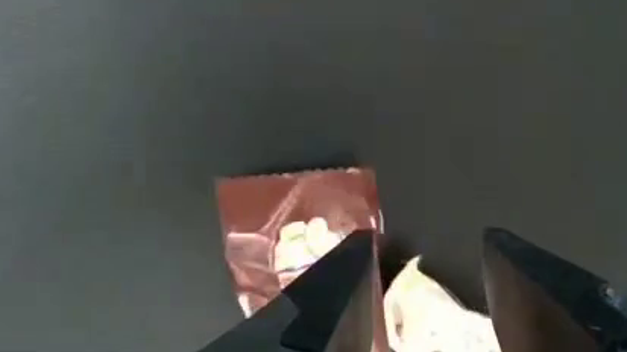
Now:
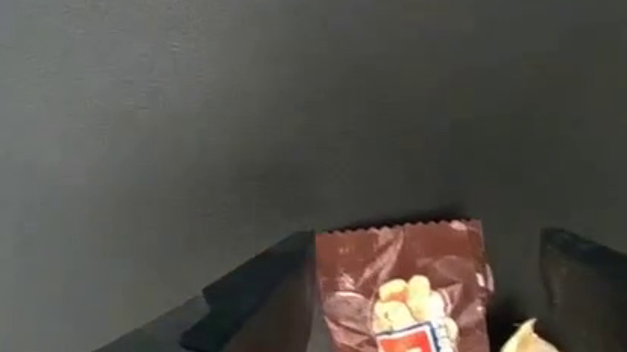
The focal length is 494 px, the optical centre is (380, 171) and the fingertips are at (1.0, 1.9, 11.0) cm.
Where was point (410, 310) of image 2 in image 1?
[309, 249]
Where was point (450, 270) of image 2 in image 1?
[345, 214]
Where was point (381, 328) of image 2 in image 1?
[283, 266]
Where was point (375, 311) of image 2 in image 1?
[277, 251]
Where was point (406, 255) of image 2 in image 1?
[305, 200]
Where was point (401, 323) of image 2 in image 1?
[301, 261]
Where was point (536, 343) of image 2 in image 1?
[420, 278]
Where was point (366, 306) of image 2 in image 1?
[269, 247]
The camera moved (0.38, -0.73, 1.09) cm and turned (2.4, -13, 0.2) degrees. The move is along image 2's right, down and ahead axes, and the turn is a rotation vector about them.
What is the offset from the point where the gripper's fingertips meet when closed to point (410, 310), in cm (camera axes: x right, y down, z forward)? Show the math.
In image 1: (309, 249)
Lens distortion: small
Without the rotation = (309, 249) rotated by (-2.4, 13, -0.2) degrees = (422, 270)
Disparity in y = 270 − 310 = -40 px
Pixels from centre = 270 − 171 = 99 px
Depth = (focal length × move down − pixels from centre × move ahead) / disparity = (494 × (-0.73) − 99 × 1.09) / (-40) = (-360.62 − 107.91) / (-40) = -468.53 / (-40) = 11.7 cm
Right of the camera = (x − centre x) × depth / focal length = (410 − 380) × 11.7 / 494 = 0.7 cm
Down from the camera = (y − centre y) × depth / focal length = (310 − 171) × 11.7 / 494 = 3.3 cm
From the fingertips = (right, down, depth) − fingertips = (0.7, 3.3, 11.7) − (1.0, 1.9, 11.0) = (-0.3, 1.4, 0.7) cm
Would closing now pinch that exact spot? maybe
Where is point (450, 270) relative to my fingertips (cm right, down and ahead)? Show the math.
In image 1: (345, 214)
Lens distortion: small
Without the rotation = (345, 214) rotated by (-2.4, 13, -0.2) degrees = (458, 235)
Disparity in y = 235 − 270 = -35 px
Pixels from centre = 235 − 171 = 64 px
Depth = (focal length × move down − pixels from centre × move ahead) / disparity = (494 × (-0.73) − 64 × 1.09) / (-35) = (-360.62 − 69.76) / (-35) = -430.38 / (-35) = 12.3 cm
Right of the camera = (x − centre x) × depth / focal length = (450 − 380) × 12.3 / 494 = 1.7 cm
Down from the camera = (y − centre y) × depth / focal length = (270 − 171) × 12.3 / 494 = 2.5 cm
From the fingertips = (right, down, depth) − fingertips = (1.7, 2.5, 12.3) − (1.0, 1.9, 11.0) = (0.7, 0.6, 1.3) cm
Would closing now pinch that exact spot? maybe
